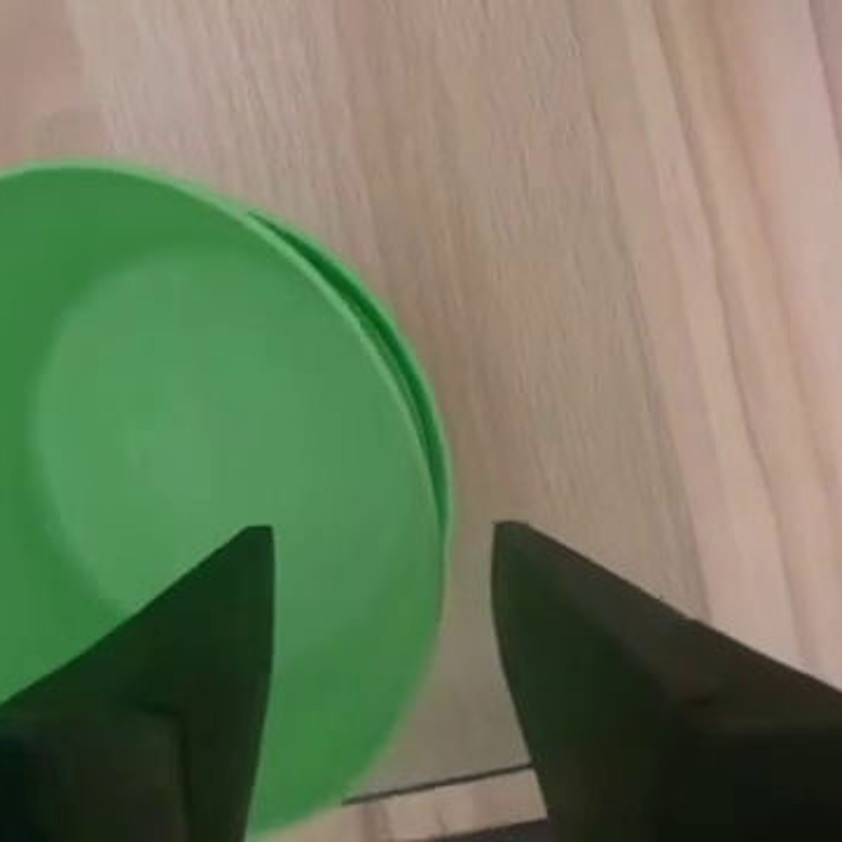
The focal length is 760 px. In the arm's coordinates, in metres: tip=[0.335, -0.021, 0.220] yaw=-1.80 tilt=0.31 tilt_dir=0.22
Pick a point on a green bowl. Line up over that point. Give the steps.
Green bowl: at (118, 389)
Where the gripper would land: (410, 422)
Error right in the picture ≈ -0.069 m
Error up in the picture ≈ 0.021 m
Picture right, in the arm's axes = (cos(yaw), sin(yaw)) = (cos(-1.80), sin(-1.80)) = (-0.227, -0.974)
Picture up, in the arm's axes = (-sin(yaw), cos(yaw)) = (0.974, -0.227)
Move = error right * picture right + error up * picture up = -0.069 * (-0.227, -0.974) + 0.021 * (0.974, -0.227) = (0.036, 0.062) m
Goal = tip + move = (0.335, -0.021) + (0.036, 0.062) = (0.371, 0.041) m
Length of the move = sqrt(0.036^2 + 0.062^2) = 0.072 m
Lined up already (within 0.02 m)? 0.072 >= 0.02, so no
